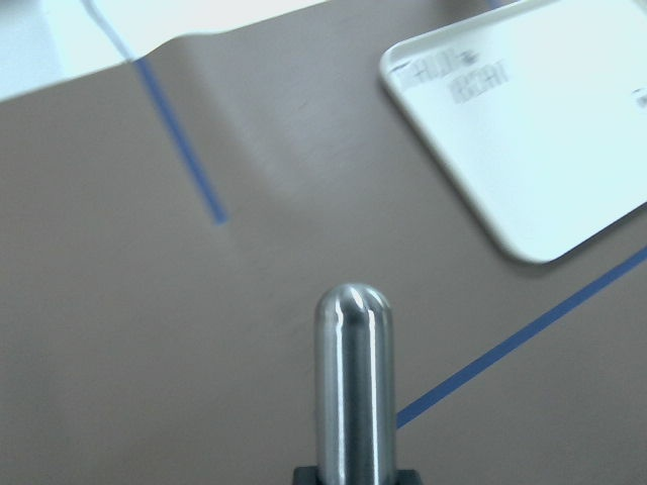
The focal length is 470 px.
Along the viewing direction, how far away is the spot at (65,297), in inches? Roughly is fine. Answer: It's roughly 13in from the lens.
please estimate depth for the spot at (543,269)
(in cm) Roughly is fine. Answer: The spot at (543,269) sits about 40cm away.
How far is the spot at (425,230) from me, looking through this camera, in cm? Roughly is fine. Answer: Depth: 40cm.
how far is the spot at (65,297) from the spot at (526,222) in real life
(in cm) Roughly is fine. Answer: Around 38cm, point to point.
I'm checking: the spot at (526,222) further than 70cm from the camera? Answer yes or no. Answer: No.
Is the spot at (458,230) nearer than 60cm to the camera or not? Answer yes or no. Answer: Yes.
